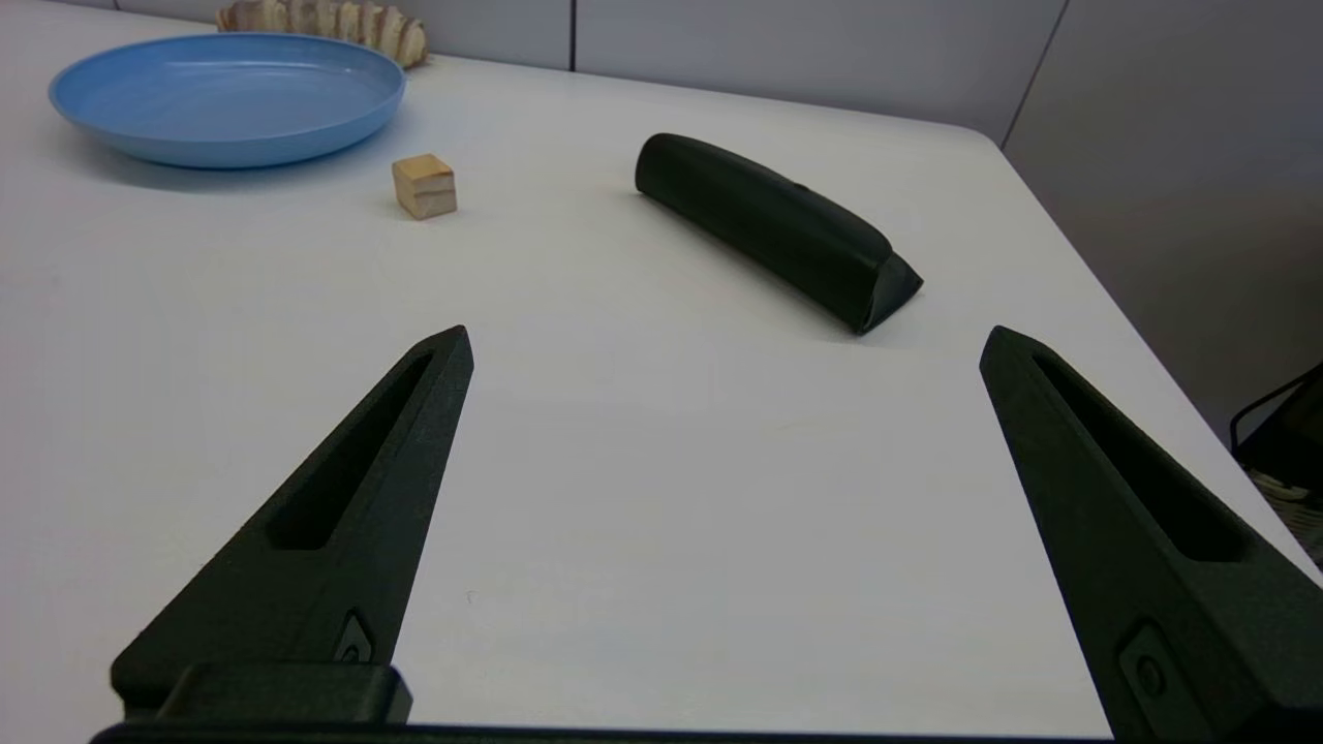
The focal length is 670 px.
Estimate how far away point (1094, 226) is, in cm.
65.2
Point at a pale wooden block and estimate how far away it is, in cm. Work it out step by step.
Pixel: (425, 177)
Edges: (418, 156), (432, 216)
Apparent span = √((432 - 418)² + (216 - 156)²) = 62 px
Physical span ≈ 3.4 cm
Distance = focal length × physical span / apparent span = 670 × 3.4 / 62 = 36.7 cm
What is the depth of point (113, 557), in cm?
20.2
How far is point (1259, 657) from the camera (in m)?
0.07
